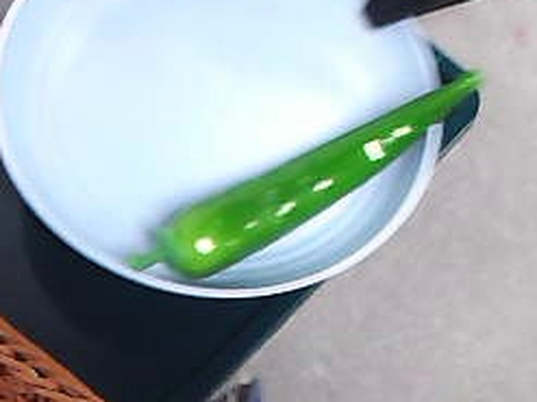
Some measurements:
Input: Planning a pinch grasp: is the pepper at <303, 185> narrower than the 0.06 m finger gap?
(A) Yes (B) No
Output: A
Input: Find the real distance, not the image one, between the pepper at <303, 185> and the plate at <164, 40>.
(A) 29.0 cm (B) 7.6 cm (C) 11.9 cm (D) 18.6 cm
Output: C
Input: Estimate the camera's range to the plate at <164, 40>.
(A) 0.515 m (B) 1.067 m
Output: A
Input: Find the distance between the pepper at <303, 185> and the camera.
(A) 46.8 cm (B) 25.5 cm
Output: A
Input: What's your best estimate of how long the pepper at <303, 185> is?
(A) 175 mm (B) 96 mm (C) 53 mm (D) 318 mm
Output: A
